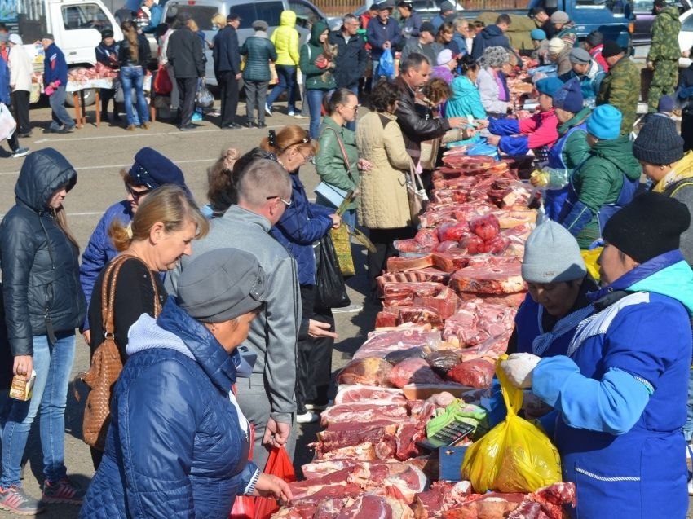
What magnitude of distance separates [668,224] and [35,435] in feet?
15.5

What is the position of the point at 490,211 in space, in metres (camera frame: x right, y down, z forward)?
(1.32, -0.44, 8.38)

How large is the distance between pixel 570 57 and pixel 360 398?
7.84 metres

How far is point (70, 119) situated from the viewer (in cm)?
1800

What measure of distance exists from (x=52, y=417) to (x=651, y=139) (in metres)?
3.86

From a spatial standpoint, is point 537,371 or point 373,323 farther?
point 373,323

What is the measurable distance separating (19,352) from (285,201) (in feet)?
5.45

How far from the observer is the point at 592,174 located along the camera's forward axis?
6500 mm

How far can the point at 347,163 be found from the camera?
813 cm

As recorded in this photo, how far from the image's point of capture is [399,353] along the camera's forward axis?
543 cm

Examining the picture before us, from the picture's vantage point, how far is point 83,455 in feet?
19.6

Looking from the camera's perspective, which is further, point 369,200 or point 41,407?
point 369,200

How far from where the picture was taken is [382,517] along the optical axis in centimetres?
358

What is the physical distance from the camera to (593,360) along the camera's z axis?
300 centimetres

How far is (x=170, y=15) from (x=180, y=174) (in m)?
15.8

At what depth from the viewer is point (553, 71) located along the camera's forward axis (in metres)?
15.9

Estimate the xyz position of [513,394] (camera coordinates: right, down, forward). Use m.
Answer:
(0.61, 0.50, 3.35)

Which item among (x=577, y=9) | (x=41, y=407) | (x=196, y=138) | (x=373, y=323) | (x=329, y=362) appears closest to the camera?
(x=41, y=407)

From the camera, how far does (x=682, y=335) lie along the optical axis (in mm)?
2951

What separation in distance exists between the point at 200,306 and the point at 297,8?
20333 mm

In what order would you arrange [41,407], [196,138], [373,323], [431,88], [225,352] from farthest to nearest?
[196,138], [431,88], [373,323], [41,407], [225,352]

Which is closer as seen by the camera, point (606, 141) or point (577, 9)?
point (606, 141)

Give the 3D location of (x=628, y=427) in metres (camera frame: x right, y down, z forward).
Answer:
(0.89, 0.53, 2.88)
